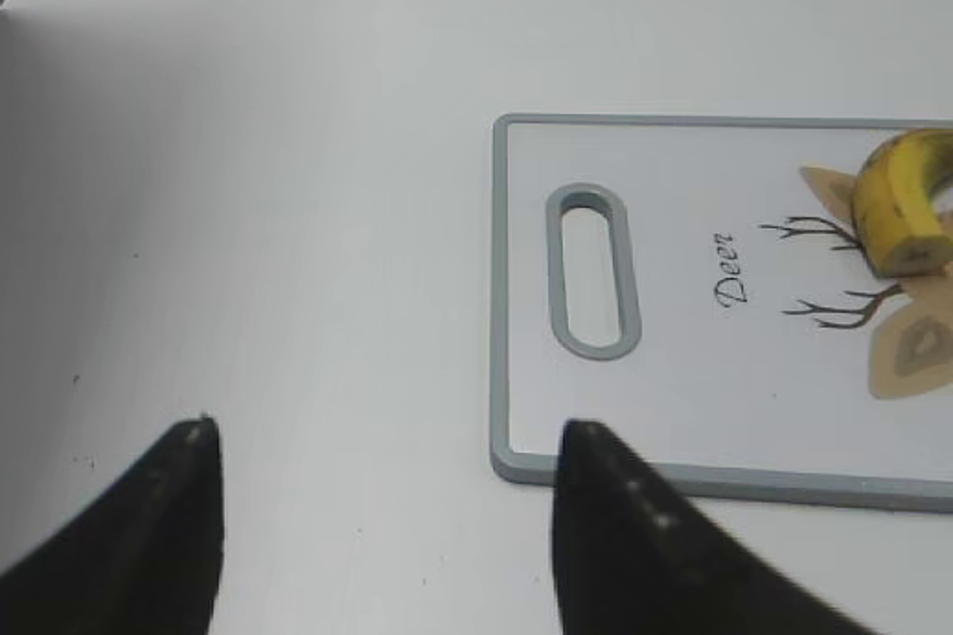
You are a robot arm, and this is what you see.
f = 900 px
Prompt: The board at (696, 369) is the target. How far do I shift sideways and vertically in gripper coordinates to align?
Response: It's 141 millimeters right and 119 millimeters down.

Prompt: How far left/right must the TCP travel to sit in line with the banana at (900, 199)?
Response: 241 millimeters right, more or less.

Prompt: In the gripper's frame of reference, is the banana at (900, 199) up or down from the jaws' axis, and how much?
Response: Go 54 millimeters down.

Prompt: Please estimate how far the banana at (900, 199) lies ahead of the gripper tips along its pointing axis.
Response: 302 millimeters or so.

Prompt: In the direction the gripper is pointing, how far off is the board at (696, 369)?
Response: About 258 millimeters, forward only.

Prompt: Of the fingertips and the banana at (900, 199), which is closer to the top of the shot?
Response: The banana at (900, 199) is closer to the top edge than the fingertips.

